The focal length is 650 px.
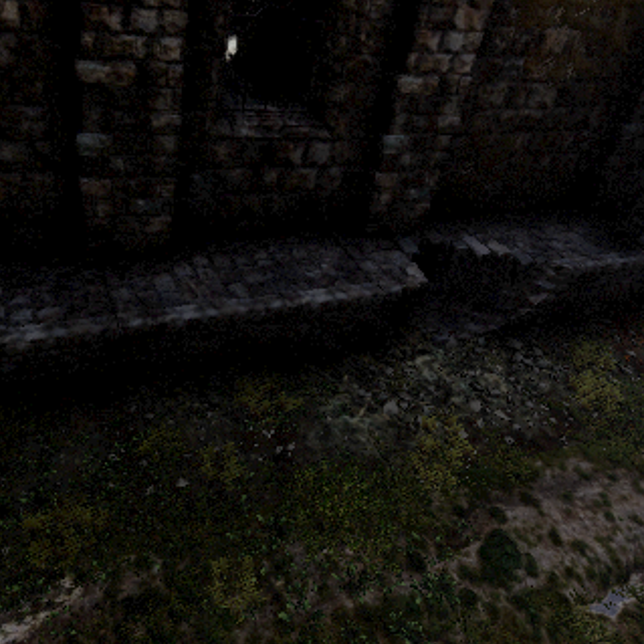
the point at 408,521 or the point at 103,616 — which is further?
the point at 408,521

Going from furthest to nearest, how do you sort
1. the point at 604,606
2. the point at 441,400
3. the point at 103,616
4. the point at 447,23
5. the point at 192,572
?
1. the point at 441,400
2. the point at 447,23
3. the point at 604,606
4. the point at 192,572
5. the point at 103,616

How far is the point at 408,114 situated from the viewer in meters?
9.93

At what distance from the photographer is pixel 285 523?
25.9 feet

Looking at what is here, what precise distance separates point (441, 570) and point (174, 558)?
301 cm

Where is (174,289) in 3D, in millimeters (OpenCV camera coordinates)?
(-2164, -497, 9198)

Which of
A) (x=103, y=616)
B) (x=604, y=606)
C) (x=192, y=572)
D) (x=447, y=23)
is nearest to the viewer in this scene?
(x=103, y=616)

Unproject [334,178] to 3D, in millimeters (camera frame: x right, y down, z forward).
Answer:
(164, -2411, 10543)

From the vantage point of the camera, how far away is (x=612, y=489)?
31.4ft

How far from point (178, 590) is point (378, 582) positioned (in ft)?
7.14

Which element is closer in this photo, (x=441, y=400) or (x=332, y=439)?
(x=332, y=439)

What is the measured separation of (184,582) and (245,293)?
3.96 meters

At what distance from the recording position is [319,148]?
1000 cm

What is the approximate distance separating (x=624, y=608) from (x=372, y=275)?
5222mm

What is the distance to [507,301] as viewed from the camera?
11929mm

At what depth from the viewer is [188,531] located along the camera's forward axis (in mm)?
7280

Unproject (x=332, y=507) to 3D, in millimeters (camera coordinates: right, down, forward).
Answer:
(63, 2054, 7776)

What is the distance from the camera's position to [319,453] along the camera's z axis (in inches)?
349

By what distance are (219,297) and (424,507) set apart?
384 centimetres

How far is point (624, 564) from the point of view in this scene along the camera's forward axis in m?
8.69

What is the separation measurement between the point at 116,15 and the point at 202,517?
5950 mm

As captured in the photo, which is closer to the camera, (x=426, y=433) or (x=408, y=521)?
(x=408, y=521)

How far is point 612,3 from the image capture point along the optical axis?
10670 mm
